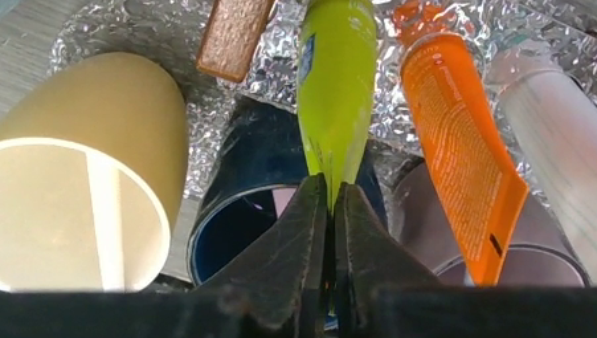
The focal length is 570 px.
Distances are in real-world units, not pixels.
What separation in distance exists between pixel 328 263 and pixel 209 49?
129mm

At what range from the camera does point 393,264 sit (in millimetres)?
90

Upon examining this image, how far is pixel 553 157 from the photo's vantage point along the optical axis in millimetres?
197

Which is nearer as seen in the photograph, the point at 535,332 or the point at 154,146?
the point at 535,332

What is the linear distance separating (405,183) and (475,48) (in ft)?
0.381

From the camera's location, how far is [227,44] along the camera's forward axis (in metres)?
0.206

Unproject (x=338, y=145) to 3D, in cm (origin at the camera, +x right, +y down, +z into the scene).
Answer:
(1.1, -0.6, 15.0)

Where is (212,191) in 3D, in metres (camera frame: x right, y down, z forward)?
(-0.036, 0.009, 0.249)

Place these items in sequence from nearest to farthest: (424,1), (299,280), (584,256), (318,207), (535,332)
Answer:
(535,332), (299,280), (318,207), (584,256), (424,1)

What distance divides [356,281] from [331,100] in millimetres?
86

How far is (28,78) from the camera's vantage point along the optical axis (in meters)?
0.302

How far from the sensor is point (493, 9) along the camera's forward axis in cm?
20.9

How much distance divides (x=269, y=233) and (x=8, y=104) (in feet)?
0.842

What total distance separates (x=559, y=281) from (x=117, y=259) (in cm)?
20.7

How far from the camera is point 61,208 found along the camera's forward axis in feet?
0.819

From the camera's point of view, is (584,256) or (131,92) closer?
(584,256)

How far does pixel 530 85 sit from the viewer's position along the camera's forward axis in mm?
223

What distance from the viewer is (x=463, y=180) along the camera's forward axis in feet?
0.558

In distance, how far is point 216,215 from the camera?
260 mm

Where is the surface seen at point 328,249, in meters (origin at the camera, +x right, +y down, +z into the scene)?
(0.006, 0.014, 0.102)

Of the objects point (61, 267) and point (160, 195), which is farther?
point (61, 267)

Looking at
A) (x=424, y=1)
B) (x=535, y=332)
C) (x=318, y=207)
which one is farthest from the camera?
(x=424, y=1)

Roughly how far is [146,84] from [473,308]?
244 mm
